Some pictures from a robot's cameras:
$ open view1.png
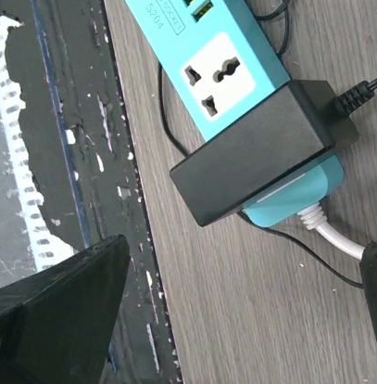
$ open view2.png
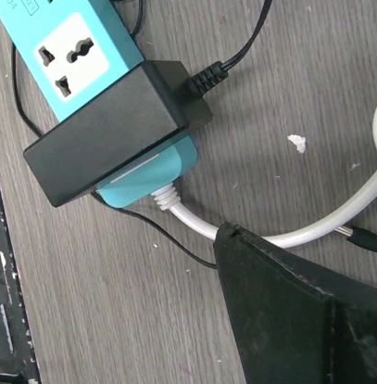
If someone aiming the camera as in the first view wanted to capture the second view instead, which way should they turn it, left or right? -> right
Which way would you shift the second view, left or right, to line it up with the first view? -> right
